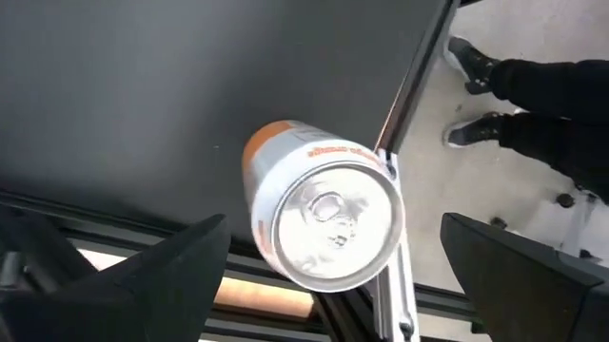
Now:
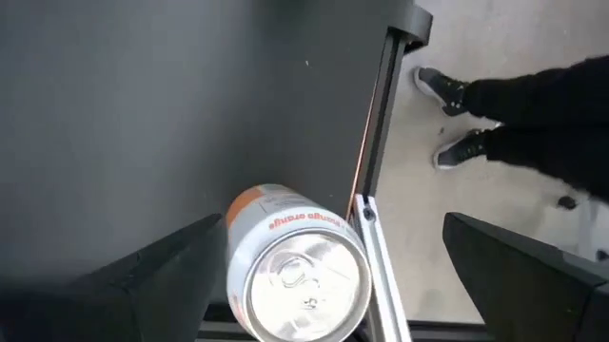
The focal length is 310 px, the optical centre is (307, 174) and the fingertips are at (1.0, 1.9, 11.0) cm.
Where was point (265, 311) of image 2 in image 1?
[291, 241]
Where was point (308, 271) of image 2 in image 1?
[341, 208]
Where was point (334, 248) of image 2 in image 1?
[371, 188]
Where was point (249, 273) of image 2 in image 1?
[282, 199]
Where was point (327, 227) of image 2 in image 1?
[369, 164]
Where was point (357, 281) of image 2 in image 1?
[388, 225]
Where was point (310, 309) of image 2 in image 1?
[338, 246]
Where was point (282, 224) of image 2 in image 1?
[323, 153]
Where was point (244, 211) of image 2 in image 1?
[271, 141]
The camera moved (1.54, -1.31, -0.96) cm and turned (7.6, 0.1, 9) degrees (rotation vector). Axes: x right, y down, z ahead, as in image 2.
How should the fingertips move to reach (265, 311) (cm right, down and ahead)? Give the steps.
In image 1: (291, 241)
Lens distortion: small
Without the rotation = (291, 241) rotated by (-7.6, -0.1, -9) degrees = (304, 287)
Disparity in x = 304 - 265 = 39 px
Pixels from centre = 304 - 307 = -3 px
Depth = (focal length * move right - pixels from centre * move ahead) / disparity = (310 * 1.54 - (-3) * (-0.96)) / 39 = (477.4 - 2.88) / 39 = 474.52 / 39 = 12.2 cm
Right of the camera = (x - centre x) * depth / focal length = (265 - 307) * 12.2 / 310 = -1.7 cm
Down from the camera = (y - centre y) * depth / focal length = (311 - 174) * 12.2 / 310 = 5.4 cm
From the fingertips = (right, down, depth) - fingertips = (-1.7, 5.4, 12.2) - (1.0, 1.9, 11.0) = (-2.7, 3.5, 1.2) cm
Would closing now pinch that exact spot? no
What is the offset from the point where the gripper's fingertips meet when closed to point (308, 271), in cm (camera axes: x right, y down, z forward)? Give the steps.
In image 1: (341, 208)
Lens distortion: small
Without the rotation = (341, 208) rotated by (-7.6, -0.1, -9) degrees = (349, 244)
Disparity in x = 349 - 308 = 41 px
Pixels from centre = 349 - 307 = 42 px
Depth = (focal length * move right - pixels from centre * move ahead) / disparity = (310 * 1.54 - 42 * (-0.96)) / 41 = (477.4 - (-40.32)) / 41 = 517.72 / 41 = 12.6 cm
Right of the camera = (x - centre x) * depth / focal length = (308 - 307) * 12.6 / 310 = 0.0 cm
Down from the camera = (y - centre y) * depth / focal length = (271 - 174) * 12.6 / 310 = 3.9 cm
From the fingertips = (right, down, depth) - fingertips = (0.0, 3.9, 12.6) - (1.0, 1.9, 11.0) = (-1.0, 2.0, 1.6) cm
Would closing now pinch that exact spot? no
